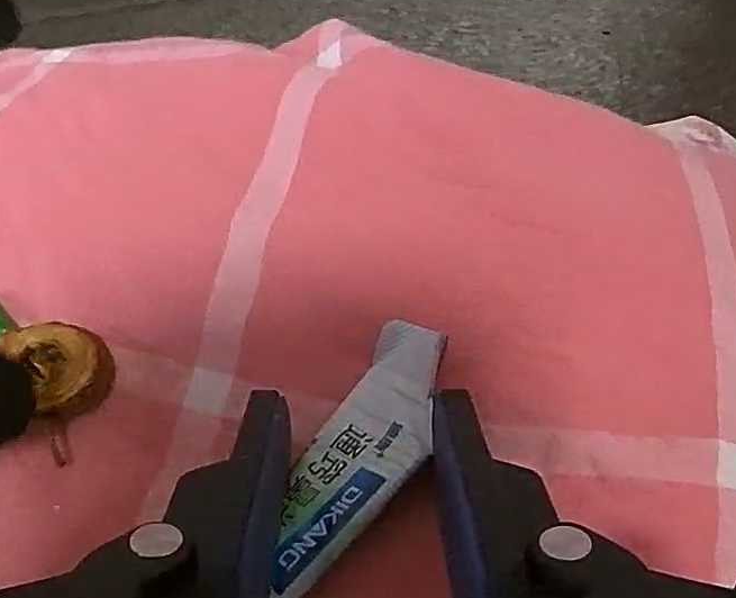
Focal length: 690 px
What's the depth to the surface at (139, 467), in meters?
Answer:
about 0.131 m
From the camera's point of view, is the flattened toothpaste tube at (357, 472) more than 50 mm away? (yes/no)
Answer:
yes
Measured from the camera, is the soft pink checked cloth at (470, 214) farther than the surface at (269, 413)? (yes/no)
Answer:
yes
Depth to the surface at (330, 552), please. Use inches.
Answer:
about 4.4 in
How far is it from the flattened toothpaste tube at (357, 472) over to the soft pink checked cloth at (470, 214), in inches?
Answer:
about 2.4 in
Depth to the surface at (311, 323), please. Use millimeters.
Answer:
about 138 mm
